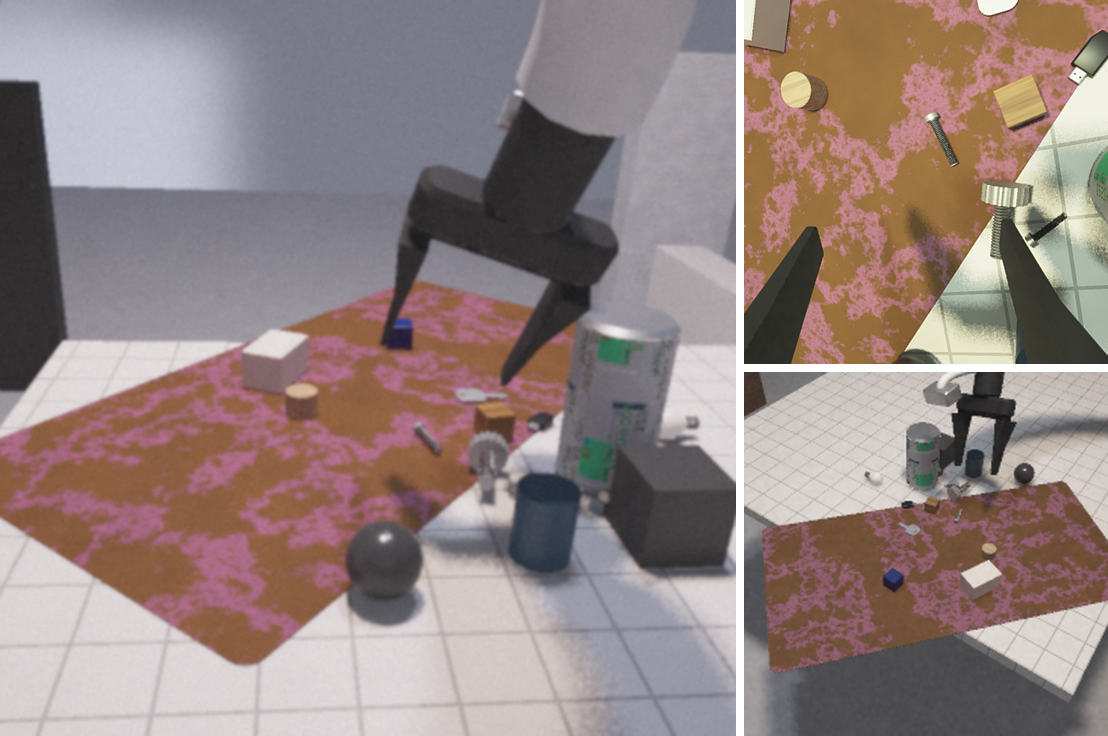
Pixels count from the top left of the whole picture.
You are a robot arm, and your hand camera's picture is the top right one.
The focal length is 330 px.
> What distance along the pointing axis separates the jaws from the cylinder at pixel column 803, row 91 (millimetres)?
117 millimetres
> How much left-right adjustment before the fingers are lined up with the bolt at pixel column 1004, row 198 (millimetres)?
right by 54 millimetres
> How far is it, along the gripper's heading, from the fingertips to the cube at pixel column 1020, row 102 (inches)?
2.7 inches
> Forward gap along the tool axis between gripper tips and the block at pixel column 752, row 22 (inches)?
5.2 inches
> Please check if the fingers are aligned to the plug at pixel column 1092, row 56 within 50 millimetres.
no
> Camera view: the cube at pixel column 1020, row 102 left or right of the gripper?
right
